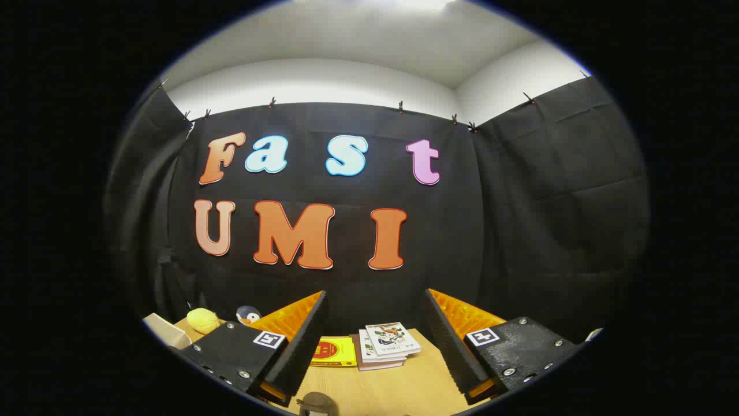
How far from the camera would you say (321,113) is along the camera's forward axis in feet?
2.757

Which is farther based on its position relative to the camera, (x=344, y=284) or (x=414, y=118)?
(x=414, y=118)

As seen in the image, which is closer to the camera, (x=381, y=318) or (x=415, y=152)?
(x=381, y=318)

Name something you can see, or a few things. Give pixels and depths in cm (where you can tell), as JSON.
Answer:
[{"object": "yellow book", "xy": [335, 351], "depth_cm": 49.3}, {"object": "yellow plush toy", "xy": [202, 319]}, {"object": "small penguin toy", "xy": [248, 314], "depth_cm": 47.0}, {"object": "wooden table", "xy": [404, 387]}]

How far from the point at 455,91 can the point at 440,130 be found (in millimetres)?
1192

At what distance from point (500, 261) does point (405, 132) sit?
0.937 meters

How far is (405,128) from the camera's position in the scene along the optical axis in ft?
3.011

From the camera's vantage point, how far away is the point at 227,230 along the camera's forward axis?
26.84 inches

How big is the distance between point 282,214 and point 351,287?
1.533ft

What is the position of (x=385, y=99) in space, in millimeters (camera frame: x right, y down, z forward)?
(74, -1066, 1242)

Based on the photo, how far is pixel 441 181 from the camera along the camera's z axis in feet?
2.992

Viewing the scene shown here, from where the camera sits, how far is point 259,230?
28.17 inches

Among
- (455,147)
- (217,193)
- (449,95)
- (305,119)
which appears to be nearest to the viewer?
(217,193)

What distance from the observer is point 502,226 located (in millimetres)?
842

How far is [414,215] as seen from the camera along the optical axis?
2.804 feet

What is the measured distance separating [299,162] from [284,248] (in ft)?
1.463

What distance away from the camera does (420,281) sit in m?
0.822

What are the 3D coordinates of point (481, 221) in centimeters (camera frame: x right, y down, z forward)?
(58.4, 3.7, 93.5)
